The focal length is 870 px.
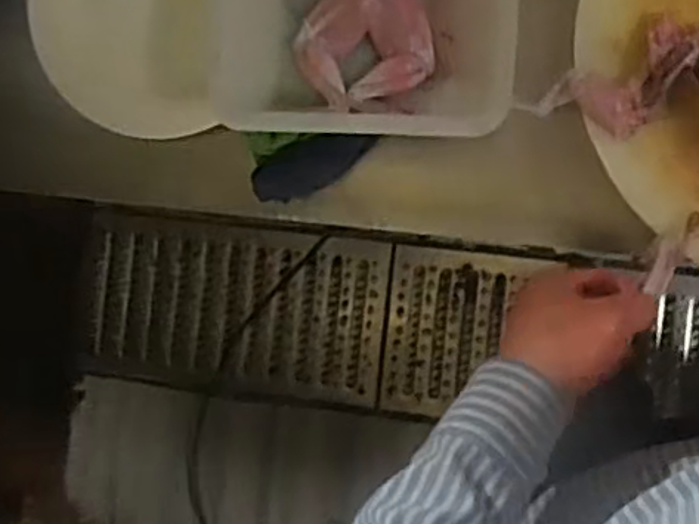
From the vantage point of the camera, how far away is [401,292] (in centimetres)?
151.2

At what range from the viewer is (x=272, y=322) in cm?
159.5

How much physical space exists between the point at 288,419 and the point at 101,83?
0.898m

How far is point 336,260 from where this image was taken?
1540 mm

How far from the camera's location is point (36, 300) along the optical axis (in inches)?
67.16

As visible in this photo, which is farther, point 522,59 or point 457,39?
point 522,59

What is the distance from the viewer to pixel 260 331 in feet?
5.280

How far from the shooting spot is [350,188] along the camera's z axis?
2.496 feet

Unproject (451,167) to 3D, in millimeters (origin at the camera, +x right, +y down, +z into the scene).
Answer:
(87, -80, 732)

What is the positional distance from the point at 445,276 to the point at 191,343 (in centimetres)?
48.4

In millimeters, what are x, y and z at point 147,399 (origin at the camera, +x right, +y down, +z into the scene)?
(-358, 248, 1670)

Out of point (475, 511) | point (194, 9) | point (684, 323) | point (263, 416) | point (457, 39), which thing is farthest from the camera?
point (263, 416)

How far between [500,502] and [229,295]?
1.210 metres

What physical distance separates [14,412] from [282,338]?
51.0 cm

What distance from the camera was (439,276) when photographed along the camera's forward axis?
150.4 cm

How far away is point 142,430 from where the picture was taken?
1.673m

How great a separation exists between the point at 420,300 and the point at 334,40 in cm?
84.2

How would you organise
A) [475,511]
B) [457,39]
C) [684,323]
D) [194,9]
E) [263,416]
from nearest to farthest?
[475,511]
[457,39]
[194,9]
[684,323]
[263,416]

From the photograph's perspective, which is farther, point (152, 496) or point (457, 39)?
point (152, 496)

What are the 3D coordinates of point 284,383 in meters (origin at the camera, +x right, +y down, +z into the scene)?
(-0.109, 0.211, 1.576)

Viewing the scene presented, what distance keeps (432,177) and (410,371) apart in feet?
2.647

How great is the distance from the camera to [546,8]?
0.775 metres

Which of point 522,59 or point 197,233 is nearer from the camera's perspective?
point 522,59
